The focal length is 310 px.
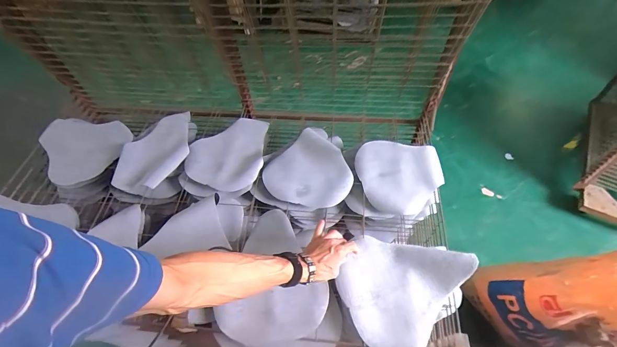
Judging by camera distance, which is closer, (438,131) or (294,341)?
(294,341)

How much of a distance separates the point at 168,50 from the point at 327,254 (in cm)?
70.8

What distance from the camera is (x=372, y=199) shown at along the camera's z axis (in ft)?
2.757

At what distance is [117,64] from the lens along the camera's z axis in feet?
3.071

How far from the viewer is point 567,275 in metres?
0.882

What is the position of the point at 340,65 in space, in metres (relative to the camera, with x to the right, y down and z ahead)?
(0.090, -0.303, 0.862)

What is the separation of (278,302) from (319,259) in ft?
0.530

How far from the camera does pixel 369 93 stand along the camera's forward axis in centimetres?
97.0

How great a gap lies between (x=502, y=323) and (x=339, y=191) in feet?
2.931

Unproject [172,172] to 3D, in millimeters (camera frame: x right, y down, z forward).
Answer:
(-401, -2, 907)

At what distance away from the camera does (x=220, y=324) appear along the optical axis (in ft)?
2.184

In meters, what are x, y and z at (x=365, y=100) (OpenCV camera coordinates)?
(0.187, -0.238, 1.003)

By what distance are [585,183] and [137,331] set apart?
2.015m

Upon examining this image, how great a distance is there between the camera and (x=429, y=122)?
102.1cm

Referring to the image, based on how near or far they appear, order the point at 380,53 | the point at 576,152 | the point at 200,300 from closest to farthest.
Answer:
1. the point at 200,300
2. the point at 380,53
3. the point at 576,152

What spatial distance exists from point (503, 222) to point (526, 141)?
0.736 meters

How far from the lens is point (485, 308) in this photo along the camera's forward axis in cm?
122.5

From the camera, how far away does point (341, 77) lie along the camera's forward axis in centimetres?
91.6

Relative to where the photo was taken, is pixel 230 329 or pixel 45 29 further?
pixel 45 29

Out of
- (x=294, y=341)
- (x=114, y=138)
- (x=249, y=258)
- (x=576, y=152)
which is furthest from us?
(x=576, y=152)

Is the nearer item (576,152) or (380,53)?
(380,53)

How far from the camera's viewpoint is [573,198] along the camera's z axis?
5.432ft

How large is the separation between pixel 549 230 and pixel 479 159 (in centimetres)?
54.7
